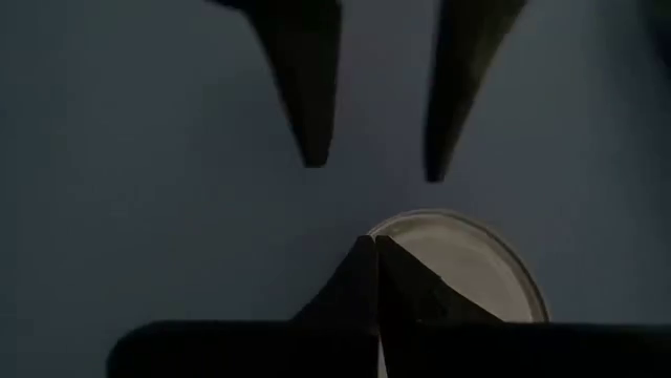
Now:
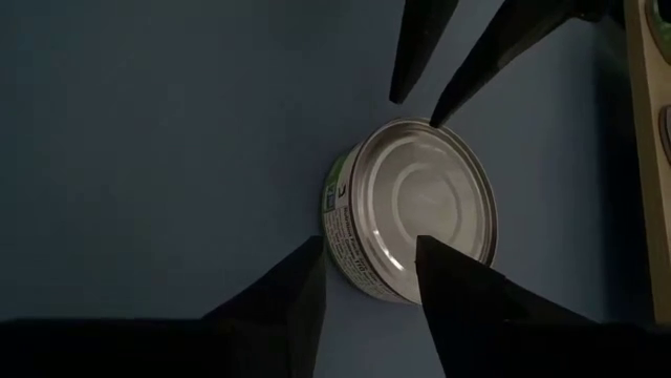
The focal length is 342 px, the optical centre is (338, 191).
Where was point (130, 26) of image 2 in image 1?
[151, 153]
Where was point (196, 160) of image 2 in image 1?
[210, 247]
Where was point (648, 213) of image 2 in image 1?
out of view
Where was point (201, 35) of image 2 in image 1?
[207, 141]
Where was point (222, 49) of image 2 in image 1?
[225, 148]
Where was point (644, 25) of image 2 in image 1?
out of view
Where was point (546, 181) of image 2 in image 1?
[622, 178]
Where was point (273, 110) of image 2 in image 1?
[275, 187]
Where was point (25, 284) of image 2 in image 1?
out of view
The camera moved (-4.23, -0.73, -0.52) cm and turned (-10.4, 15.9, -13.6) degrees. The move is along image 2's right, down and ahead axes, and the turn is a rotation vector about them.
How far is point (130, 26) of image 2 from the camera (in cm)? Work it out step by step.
Same point in image 1: (151, 153)
Lens distortion: small
Corrected for the turn = (151, 153) rotated by (10.4, -15.9, 13.6) degrees = (14, 1)
Disparity in x = 14 - 130 = -116 px
Pixels from centre = 14 - 338 = -324 px
Depth = (focal length · move right - pixels from centre · move ahead) / disparity = (342 · (-4.23) - (-324) · (-0.52)) / (-116) = (-1446.66 - 168.48) / (-116) = -1615.14 / (-116) = 13.9 cm
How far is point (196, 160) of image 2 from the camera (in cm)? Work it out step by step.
Same point in image 1: (210, 247)
Lens distortion: small
Corrected for the turn = (210, 247) rotated by (10.4, -15.9, 13.6) degrees = (84, 139)
Disparity in x = 84 - 196 = -112 px
Pixels from centre = 84 - 338 = -254 px
Depth = (focal length · move right - pixels from centre · move ahead) / disparity = (342 · (-4.23) - (-254) · (-0.52)) / (-112) = (-1446.66 - 132.08) / (-112) = -1578.74 / (-112) = 14.1 cm
